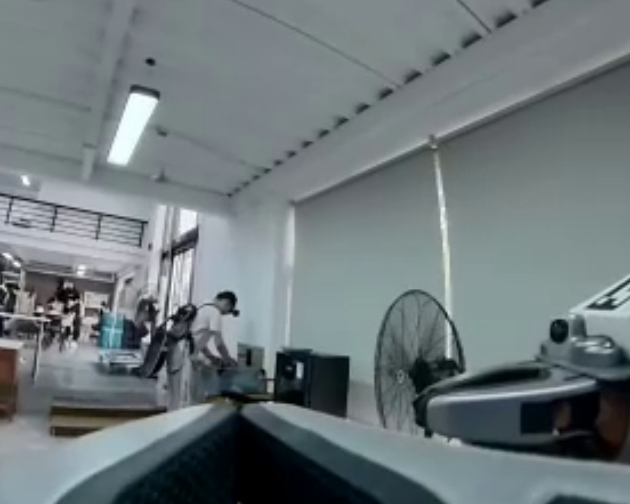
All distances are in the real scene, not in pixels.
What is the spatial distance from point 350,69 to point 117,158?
6.704 ft

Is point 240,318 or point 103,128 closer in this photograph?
point 103,128

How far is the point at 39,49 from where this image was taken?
163.9 cm

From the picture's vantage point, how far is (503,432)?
0.585 feet

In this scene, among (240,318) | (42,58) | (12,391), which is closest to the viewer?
(42,58)

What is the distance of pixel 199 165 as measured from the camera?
3.644m

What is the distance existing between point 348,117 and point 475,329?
1895mm

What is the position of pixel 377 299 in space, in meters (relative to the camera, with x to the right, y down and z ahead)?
(0.508, 0.384, 2.814)

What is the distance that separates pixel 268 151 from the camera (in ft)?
11.146

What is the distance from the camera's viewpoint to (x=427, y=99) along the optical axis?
7.376 ft

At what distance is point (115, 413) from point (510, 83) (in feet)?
14.689

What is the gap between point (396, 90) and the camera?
2473mm

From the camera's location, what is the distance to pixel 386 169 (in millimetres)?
2914

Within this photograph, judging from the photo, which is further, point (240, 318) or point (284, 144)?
point (240, 318)

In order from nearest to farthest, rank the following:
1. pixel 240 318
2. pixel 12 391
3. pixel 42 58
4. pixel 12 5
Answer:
1. pixel 12 5
2. pixel 42 58
3. pixel 12 391
4. pixel 240 318

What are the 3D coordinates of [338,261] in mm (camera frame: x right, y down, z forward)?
(223, 84, 3225)

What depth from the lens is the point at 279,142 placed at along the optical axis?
3.240 meters

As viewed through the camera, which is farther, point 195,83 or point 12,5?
point 195,83

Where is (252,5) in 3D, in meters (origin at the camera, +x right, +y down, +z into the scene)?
(-0.295, -1.383, 1.647)

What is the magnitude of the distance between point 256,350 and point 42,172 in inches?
124.71

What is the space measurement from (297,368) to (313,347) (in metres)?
0.918

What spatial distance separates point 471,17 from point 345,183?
181.0 centimetres

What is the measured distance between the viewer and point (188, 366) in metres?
2.864
